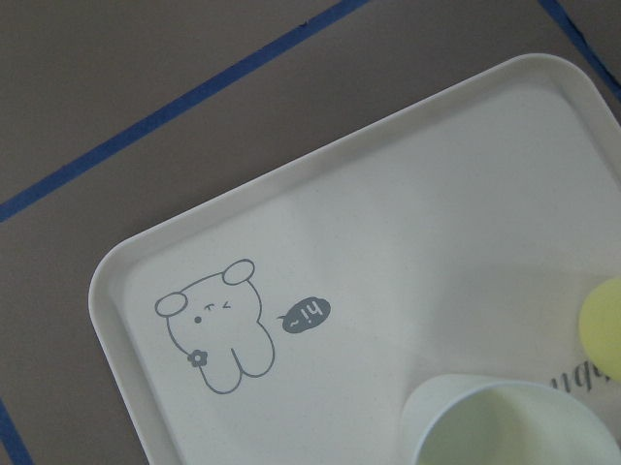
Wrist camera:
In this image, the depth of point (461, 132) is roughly 263 millimetres.
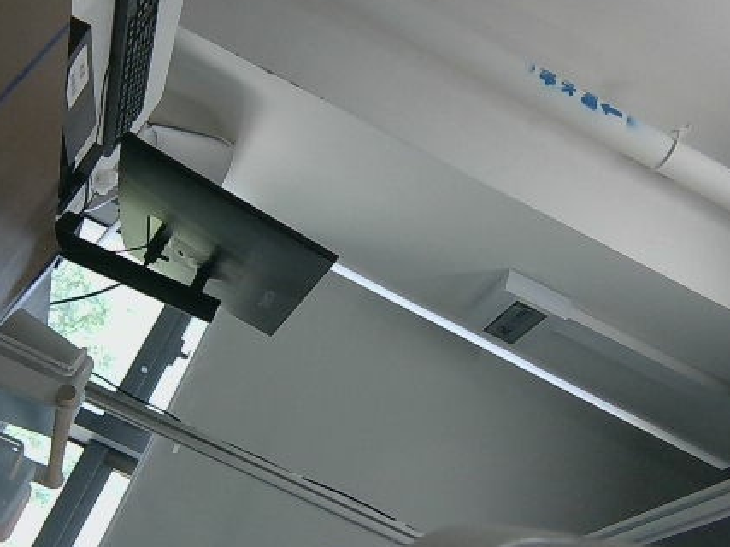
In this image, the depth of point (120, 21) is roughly 1196 millimetres.
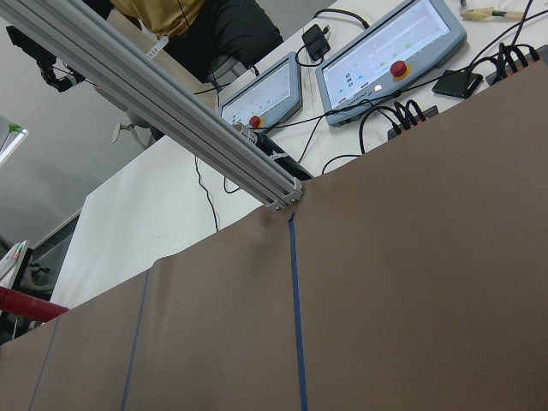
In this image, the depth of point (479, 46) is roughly 694 millimetres.
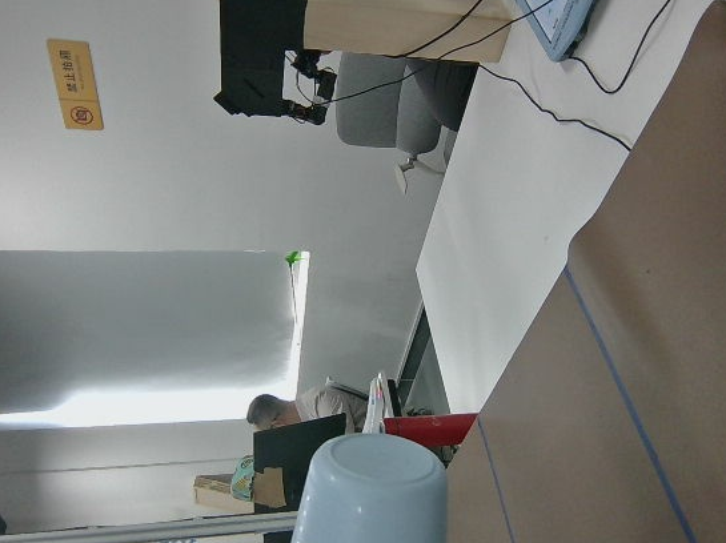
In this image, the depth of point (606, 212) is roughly 695 millimetres.
